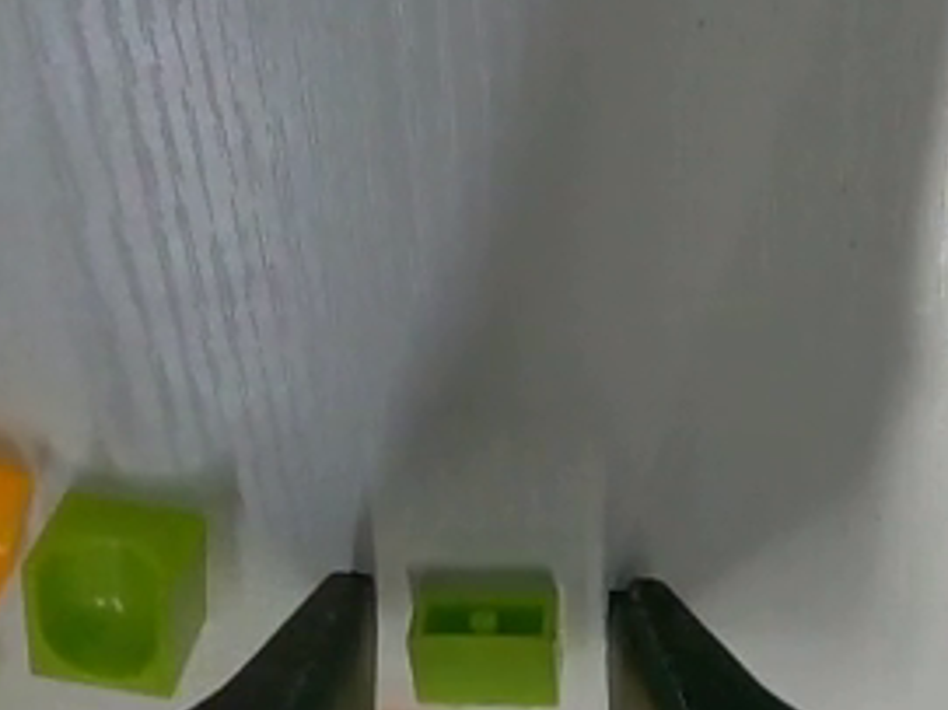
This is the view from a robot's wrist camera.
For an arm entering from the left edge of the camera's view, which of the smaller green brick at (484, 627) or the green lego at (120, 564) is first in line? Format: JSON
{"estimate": "the green lego"}
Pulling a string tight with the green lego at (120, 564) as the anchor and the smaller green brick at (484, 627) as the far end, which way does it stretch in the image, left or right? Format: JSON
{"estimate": "right"}
